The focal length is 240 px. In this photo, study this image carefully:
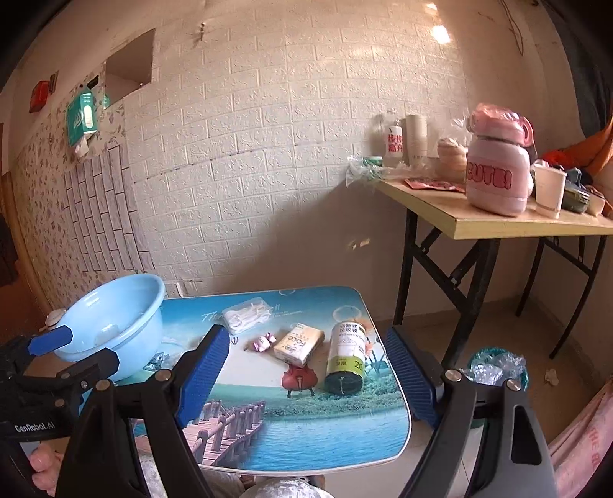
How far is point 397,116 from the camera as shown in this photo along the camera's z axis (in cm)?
63.8

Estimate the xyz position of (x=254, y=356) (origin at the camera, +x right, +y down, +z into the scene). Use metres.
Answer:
(-0.077, 0.138, 0.321)

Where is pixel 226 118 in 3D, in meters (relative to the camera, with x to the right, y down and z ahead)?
(-0.278, -0.498, 0.661)

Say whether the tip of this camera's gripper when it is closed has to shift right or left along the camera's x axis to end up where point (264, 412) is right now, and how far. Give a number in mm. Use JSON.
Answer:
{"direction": "left", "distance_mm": 52}

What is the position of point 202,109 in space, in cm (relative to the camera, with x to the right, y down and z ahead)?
(-37.1, -54.3, 63.8)

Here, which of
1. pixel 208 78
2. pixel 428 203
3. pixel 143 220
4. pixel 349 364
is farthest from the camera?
pixel 143 220

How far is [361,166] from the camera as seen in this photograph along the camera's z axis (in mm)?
559

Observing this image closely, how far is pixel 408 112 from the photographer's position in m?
0.65

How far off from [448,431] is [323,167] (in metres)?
0.80

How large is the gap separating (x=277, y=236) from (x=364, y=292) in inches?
16.98

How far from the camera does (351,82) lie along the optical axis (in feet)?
2.00

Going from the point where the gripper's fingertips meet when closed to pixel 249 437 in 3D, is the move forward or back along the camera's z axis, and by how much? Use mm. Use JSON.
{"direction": "forward", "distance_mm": 72}

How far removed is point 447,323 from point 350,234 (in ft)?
2.40

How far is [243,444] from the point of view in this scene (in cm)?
19.3

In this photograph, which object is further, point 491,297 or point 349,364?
point 491,297

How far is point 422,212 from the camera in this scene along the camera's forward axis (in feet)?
1.02

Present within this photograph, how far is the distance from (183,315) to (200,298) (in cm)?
6.3

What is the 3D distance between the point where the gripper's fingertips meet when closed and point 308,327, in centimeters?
22.1

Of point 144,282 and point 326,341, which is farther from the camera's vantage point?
point 144,282

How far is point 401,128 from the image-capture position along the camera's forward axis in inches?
24.88

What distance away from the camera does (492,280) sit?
94.1 cm

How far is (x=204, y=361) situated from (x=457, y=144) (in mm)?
547

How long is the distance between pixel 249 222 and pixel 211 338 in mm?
779

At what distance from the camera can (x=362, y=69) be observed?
581 millimetres

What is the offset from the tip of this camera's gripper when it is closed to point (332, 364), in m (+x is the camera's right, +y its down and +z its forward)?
(0.028, 0.079, 0.121)

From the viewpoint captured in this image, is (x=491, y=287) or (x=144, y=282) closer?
(x=144, y=282)

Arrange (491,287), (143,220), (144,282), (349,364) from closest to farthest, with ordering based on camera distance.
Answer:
(349,364) → (144,282) → (143,220) → (491,287)
